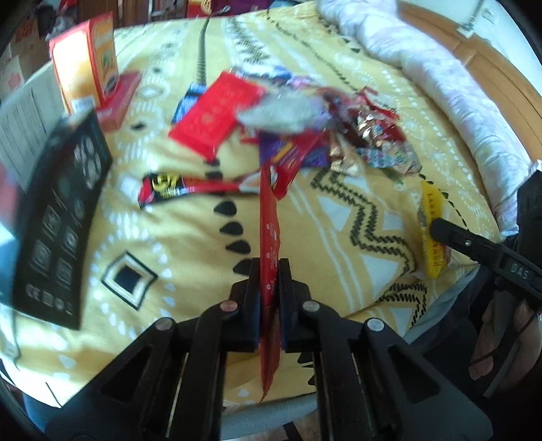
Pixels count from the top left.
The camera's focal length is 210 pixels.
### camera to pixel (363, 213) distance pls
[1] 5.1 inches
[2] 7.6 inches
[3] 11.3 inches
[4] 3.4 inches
[2] 7.6 inches

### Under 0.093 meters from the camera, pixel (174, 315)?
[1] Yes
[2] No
[2] No

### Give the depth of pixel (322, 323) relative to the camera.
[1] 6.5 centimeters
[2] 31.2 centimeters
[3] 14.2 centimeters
[1] 6.5 centimeters

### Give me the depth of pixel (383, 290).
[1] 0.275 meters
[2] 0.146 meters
[2] 0.146 meters

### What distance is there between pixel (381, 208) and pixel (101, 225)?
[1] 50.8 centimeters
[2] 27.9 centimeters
[2] 27.9 centimeters

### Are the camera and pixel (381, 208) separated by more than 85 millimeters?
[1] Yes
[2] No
[1] Yes

